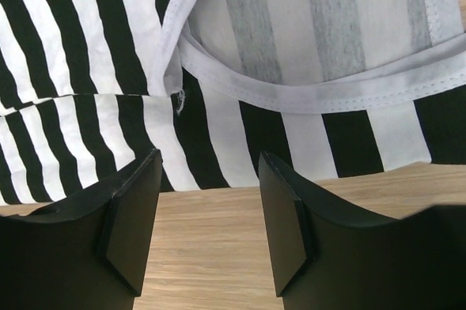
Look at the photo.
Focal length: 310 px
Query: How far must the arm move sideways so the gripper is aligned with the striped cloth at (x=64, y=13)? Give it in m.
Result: left 0.09 meters
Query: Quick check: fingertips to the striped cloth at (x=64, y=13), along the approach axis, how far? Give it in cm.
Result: 9 centimeters
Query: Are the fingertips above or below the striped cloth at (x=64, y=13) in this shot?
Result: below
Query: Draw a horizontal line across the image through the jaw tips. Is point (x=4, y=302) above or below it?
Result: below
